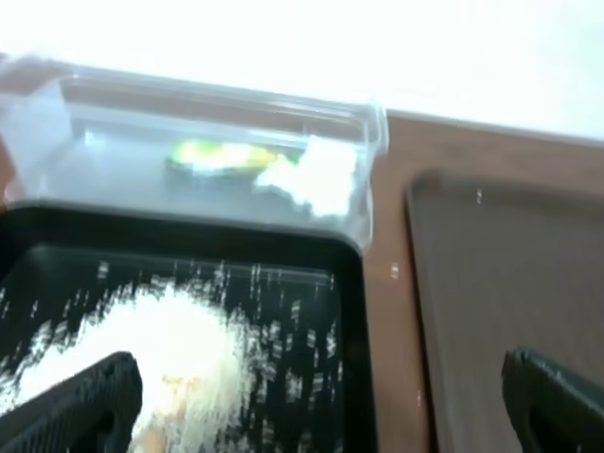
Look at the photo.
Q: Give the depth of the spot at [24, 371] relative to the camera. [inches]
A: Roughly 9.9 inches.
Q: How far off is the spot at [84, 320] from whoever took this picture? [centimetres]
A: Depth: 28.3 centimetres.
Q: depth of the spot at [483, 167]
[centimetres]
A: About 50.2 centimetres.
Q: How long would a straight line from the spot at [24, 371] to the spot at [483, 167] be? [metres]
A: ~0.496 metres
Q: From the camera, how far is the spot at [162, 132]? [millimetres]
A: Roughly 329 millimetres.
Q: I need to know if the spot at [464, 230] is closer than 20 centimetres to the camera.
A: no
